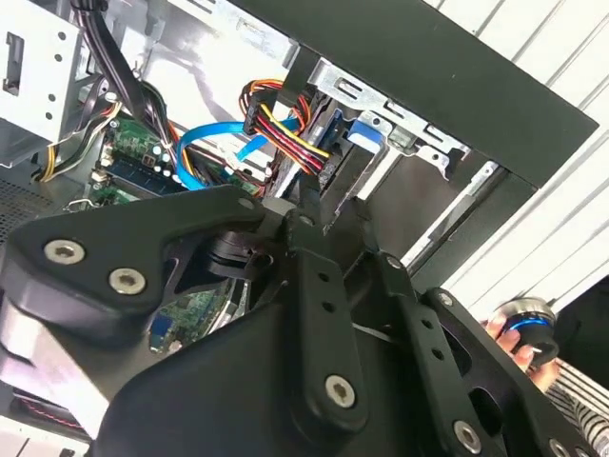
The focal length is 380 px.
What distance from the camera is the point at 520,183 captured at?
0.585 ft

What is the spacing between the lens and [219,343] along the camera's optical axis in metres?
0.073

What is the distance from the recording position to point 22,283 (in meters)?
0.065

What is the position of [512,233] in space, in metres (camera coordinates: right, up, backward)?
(0.223, -0.009, -0.400)

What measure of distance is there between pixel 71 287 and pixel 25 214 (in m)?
0.329

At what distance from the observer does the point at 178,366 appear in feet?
0.214

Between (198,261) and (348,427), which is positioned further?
(198,261)

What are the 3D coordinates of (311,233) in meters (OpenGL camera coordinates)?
(0.003, -0.002, -0.113)

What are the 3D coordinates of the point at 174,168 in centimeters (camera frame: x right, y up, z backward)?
(-11.9, 5.2, -34.8)

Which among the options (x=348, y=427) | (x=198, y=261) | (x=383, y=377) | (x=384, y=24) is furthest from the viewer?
(x=384, y=24)

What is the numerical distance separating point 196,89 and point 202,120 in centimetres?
2.7

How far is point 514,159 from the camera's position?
172 millimetres

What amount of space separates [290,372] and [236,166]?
243mm

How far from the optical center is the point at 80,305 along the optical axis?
6.4 centimetres

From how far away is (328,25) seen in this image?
0.147m

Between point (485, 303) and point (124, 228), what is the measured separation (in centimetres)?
46.4

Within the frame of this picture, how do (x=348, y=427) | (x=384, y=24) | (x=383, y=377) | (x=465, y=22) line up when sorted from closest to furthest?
(x=348, y=427), (x=383, y=377), (x=384, y=24), (x=465, y=22)

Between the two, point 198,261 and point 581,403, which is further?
point 581,403

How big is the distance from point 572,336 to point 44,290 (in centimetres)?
83.7

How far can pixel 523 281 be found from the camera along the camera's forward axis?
432 mm

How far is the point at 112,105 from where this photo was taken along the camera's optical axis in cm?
30.9

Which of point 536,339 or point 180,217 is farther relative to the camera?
point 536,339

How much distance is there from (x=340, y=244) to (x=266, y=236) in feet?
0.139
